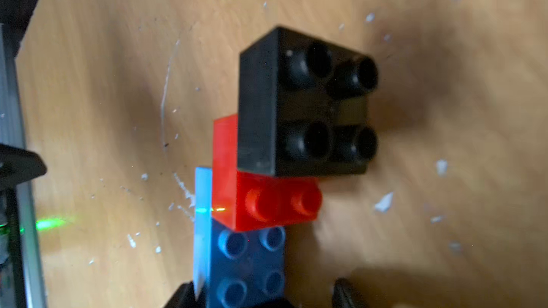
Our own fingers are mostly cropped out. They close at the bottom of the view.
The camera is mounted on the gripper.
### Could you tell me the side and height adjustment to line the gripper up with the light-blue brick at pixel (x=244, y=262) in cm?
left 0.5 centimetres / up 1.7 centimetres

